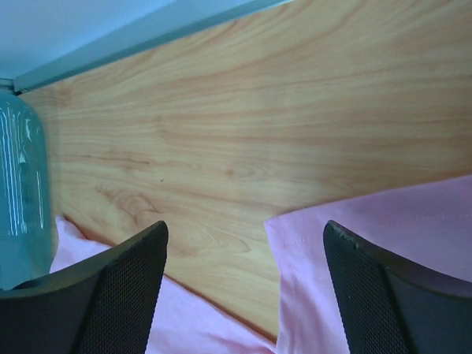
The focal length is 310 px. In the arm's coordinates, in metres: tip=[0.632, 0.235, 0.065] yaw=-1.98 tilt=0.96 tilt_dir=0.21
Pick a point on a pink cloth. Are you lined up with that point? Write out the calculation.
Pink cloth: pixel (445, 225)
Where the gripper would land if lowered vertically: (291, 215)
Gap right in the picture ≈ 0.077 m
Gap up in the picture ≈ 0.006 m (as if seen from straight overhead; perspective puts the point's pixel below the landing spot)
Picture right, in the arm's axes = (cos(yaw), sin(yaw)) = (cos(-1.98), sin(-1.98)) = (-0.398, -0.917)
Picture up, in the arm's axes = (-sin(yaw), cos(yaw)) = (0.917, -0.398)
Move = gap right × picture right + gap up × picture up = 0.077 × (-0.398, -0.917) + 0.006 × (0.917, -0.398) = (-0.025, -0.073) m
Goal = tip + move = (0.632, 0.235) + (-0.025, -0.073) = (0.607, 0.162) m
Distance to move = √((-0.025)² + (-0.073)²) = 0.077 m
Lined up (within 0.02 m)? 0.077 ≥ 0.02, so no
